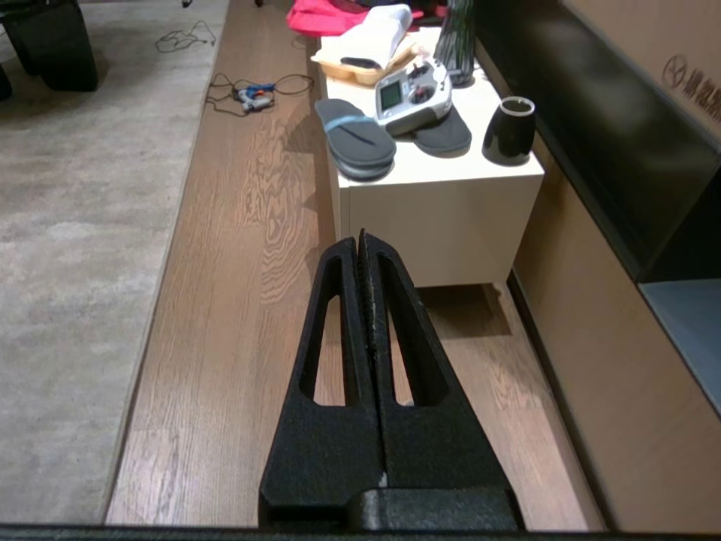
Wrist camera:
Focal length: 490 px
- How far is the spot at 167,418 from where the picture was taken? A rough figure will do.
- 982 millimeters from the camera.
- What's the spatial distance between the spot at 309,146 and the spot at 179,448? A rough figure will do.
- 1095 millimeters
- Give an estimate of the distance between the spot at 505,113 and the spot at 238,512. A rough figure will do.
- It's about 871 millimeters.
